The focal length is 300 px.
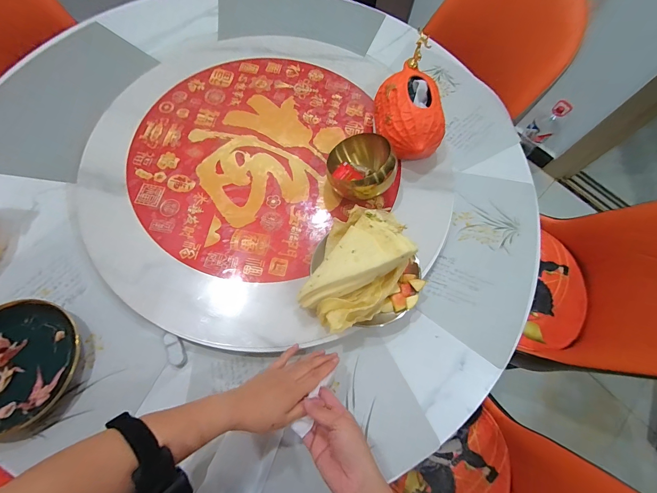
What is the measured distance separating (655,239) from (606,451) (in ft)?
3.782

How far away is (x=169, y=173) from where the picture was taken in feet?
2.046

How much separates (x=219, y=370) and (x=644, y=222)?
3.616 feet

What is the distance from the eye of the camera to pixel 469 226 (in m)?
0.666

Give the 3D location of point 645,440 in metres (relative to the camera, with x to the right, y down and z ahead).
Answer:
(1.371, 0.837, 1.311)

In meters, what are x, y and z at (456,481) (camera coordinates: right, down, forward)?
(0.309, 0.567, 0.731)

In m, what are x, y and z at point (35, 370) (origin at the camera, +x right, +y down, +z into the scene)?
(-0.482, 0.204, 0.498)

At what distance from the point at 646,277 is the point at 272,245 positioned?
943mm

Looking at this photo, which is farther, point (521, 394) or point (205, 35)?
point (521, 394)

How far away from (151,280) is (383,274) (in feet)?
1.340

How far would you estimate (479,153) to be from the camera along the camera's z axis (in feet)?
2.451

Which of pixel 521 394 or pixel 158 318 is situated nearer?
pixel 158 318

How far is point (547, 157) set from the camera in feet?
5.697

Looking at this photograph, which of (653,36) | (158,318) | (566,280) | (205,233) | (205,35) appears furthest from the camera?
(653,36)

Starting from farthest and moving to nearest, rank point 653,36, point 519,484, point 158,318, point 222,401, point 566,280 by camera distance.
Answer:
point 653,36, point 566,280, point 519,484, point 158,318, point 222,401

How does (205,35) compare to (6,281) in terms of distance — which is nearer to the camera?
(6,281)

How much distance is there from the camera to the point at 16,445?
45.8 centimetres

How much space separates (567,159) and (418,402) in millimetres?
1818

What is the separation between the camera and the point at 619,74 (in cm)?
130.9

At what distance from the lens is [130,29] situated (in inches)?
30.68

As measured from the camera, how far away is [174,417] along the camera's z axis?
0.336 meters

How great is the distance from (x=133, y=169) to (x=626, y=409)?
2.120 meters

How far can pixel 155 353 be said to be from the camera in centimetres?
51.3
